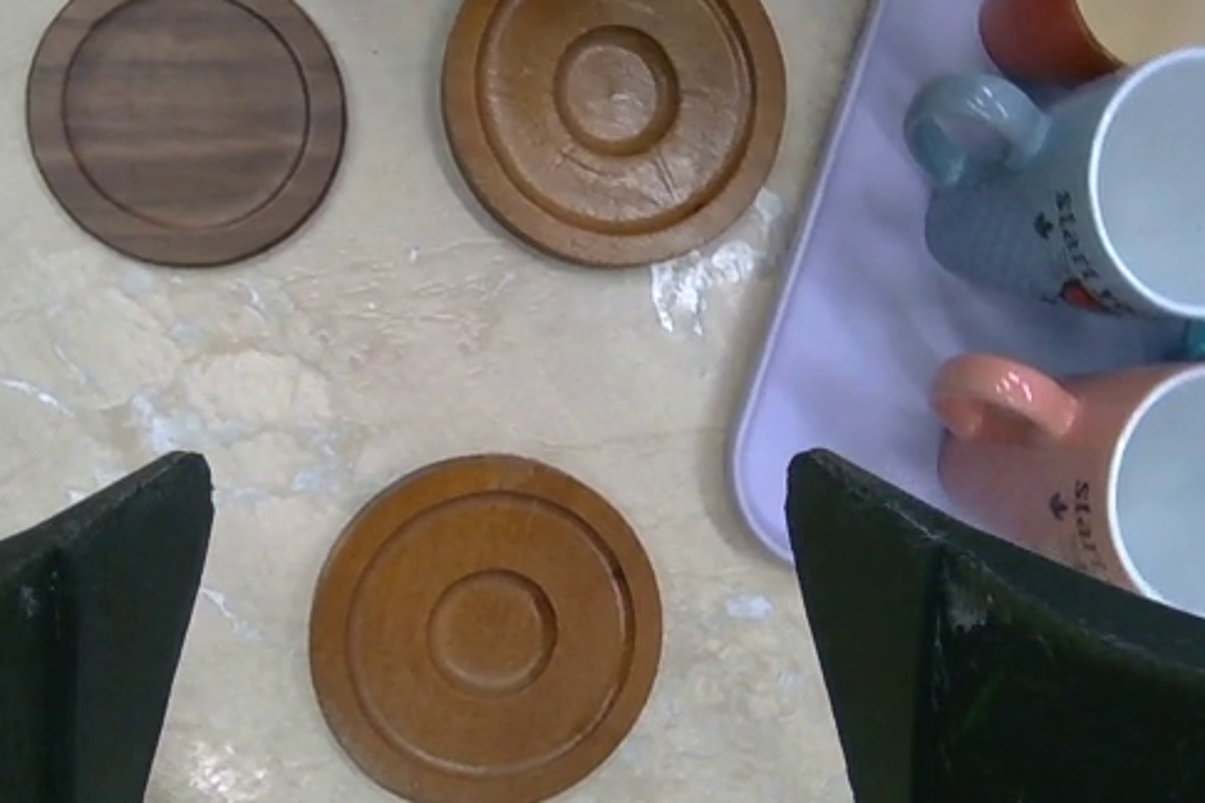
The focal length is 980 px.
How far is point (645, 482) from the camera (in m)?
0.315
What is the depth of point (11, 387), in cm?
28.1
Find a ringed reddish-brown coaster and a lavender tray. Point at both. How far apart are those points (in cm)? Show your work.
Ringed reddish-brown coaster: pixel (484, 605), depth: about 30.0 cm
Lavender tray: pixel (871, 315), depth: about 32.5 cm
Gap in the image plane: about 15.8 cm
Depth gap = 32.5 - 30.0 = 2.5 cm
Total distance = sqrt(gap in the image plane^2 + depth gap^2) = sqrt(15.8^2 + 2.5^2) = 16.0 cm
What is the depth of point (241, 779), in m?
0.295
